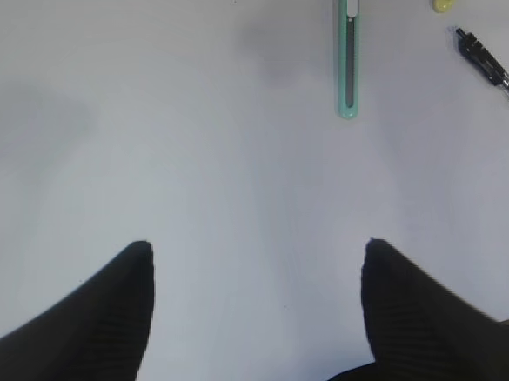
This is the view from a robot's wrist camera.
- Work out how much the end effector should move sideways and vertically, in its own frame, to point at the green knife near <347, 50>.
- right by 7.3cm, up by 3.0cm
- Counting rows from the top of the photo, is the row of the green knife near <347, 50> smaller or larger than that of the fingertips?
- smaller
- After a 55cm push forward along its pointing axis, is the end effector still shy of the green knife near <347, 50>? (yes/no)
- no
